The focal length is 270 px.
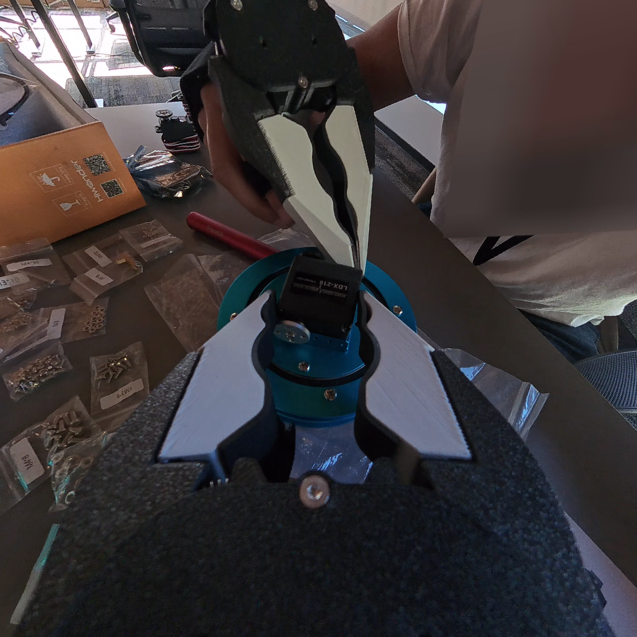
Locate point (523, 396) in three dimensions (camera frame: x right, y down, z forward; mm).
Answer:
(149, 57, 195)

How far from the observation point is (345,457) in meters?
0.19

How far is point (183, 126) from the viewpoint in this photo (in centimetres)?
36.8

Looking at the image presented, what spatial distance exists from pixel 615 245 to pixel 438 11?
292 millimetres

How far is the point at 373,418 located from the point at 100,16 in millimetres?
5445

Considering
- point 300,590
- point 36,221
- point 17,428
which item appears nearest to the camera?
point 300,590

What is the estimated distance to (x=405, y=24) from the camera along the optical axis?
0.942 feet

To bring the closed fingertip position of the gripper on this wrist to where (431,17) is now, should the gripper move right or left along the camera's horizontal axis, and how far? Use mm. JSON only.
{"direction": "right", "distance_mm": 116}

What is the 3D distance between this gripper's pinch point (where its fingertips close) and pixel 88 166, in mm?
278

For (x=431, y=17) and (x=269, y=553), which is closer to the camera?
(x=269, y=553)

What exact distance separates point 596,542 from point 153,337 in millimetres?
350

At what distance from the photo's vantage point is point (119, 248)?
27.9 cm

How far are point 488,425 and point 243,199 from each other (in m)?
0.18

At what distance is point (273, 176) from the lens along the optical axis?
14.5 cm

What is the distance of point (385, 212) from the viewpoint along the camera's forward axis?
13.78 inches

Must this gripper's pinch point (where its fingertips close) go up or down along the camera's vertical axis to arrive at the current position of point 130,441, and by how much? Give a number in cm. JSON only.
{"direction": "down", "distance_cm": 4.4}

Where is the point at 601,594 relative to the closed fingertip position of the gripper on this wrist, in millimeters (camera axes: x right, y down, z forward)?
(168, 178, 6)

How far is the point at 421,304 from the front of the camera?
10.67 inches

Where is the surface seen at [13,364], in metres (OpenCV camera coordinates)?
(-0.236, 0.036, 0.207)

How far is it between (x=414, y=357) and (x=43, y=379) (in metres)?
0.27

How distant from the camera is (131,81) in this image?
237.2cm

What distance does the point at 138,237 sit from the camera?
29.0 cm

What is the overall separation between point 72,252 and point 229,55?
0.25 meters

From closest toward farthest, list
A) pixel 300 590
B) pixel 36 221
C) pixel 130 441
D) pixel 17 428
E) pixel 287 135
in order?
pixel 300 590 < pixel 130 441 < pixel 287 135 < pixel 17 428 < pixel 36 221

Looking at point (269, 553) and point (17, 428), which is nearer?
point (269, 553)

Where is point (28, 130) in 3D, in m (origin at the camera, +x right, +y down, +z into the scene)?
(-0.327, -0.212, 0.302)
